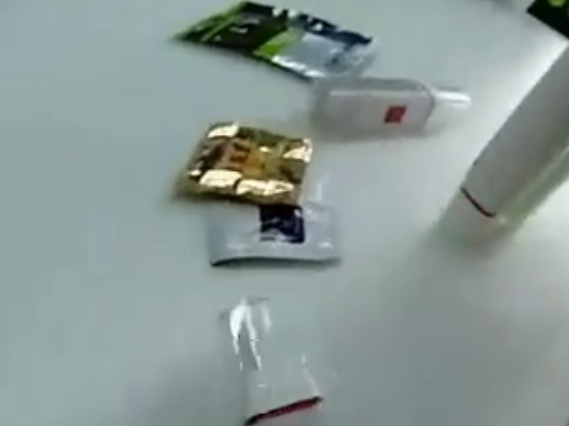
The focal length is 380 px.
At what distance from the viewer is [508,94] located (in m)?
0.353

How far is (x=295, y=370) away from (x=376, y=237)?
0.084 meters

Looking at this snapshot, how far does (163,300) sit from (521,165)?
168 mm

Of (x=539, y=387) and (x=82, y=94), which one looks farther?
(x=82, y=94)

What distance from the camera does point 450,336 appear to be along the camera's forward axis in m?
0.163

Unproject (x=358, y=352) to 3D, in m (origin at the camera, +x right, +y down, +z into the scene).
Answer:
(0.031, 0.059, 0.152)

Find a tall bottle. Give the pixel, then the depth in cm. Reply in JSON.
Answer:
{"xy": [555, 100], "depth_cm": 12.0}

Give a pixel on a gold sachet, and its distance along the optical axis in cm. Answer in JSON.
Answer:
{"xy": [244, 161], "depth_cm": 20.8}

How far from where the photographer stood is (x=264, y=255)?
6.77 inches

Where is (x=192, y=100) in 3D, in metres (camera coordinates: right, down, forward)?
(-0.062, -0.077, 0.244)

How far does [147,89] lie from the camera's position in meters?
0.247

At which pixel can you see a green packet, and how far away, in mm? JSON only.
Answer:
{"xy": [271, 35], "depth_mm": 313}

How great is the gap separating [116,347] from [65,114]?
0.560 ft

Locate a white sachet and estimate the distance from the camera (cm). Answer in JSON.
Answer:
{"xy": [271, 231], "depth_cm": 18.1}

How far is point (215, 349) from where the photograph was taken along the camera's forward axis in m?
0.145

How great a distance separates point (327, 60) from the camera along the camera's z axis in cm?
30.0

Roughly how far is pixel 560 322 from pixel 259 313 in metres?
0.179

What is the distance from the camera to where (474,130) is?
0.923ft

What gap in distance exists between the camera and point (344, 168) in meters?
0.221

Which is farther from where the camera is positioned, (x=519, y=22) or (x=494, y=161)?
(x=519, y=22)

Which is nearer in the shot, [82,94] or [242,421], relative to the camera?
[242,421]
